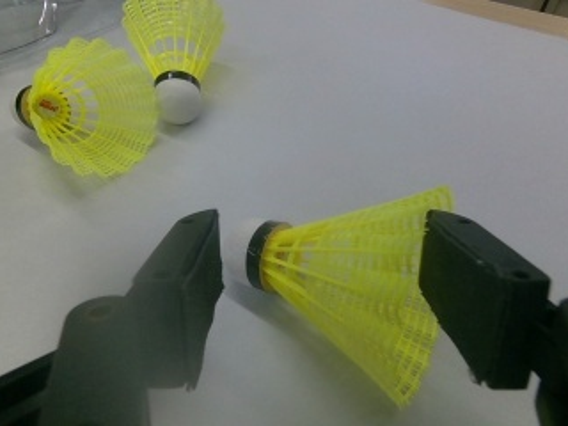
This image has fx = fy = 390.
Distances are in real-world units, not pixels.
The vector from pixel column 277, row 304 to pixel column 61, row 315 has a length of 8 cm.
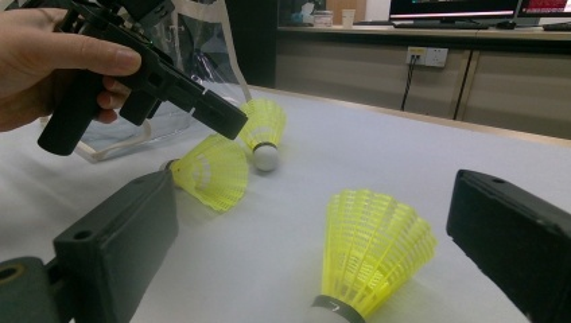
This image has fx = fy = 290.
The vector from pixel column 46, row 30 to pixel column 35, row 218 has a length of 15 cm.
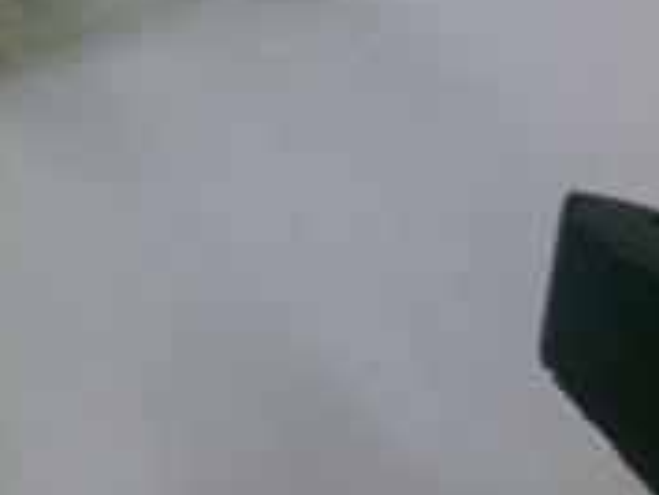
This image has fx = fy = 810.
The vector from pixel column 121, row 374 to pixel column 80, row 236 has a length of 5 cm.
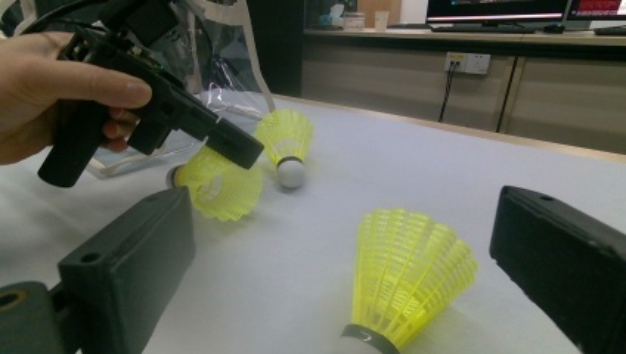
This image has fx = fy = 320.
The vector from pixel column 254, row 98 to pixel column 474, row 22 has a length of 144 cm.
